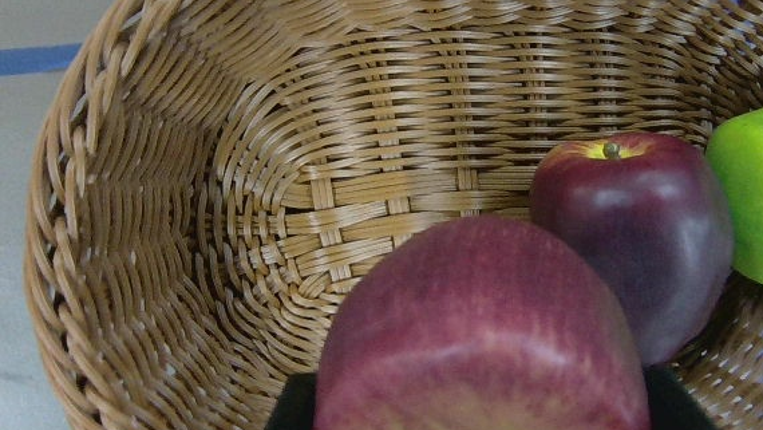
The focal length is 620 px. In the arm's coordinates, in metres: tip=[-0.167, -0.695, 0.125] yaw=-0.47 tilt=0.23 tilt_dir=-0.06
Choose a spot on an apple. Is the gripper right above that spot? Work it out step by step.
Apple: pixel (479, 366)
Spot straight below the gripper: (476, 393)
Offset right in the picture ≈ -0.011 m
Offset up in the picture ≈ 0.021 m
Picture right, in the arm's axes = (cos(yaw), sin(yaw)) = (cos(-0.47), sin(-0.47)) = (0.892, -0.453)
Picture up, in the arm's axes = (-sin(yaw), cos(yaw)) = (0.453, 0.892)
Move = offset right × picture right + offset up × picture up = -0.011 × (0.892, -0.453) + 0.021 × (0.453, 0.892) = (0.000, 0.024) m
Goal = tip + move = (-0.167, -0.695) + (0.000, 0.024) = (-0.167, -0.671) m
Distance to move = √(0.000² + 0.024²) = 0.024 m
Lined up (within 0.02 m)? 0.024 ≥ 0.02, so no
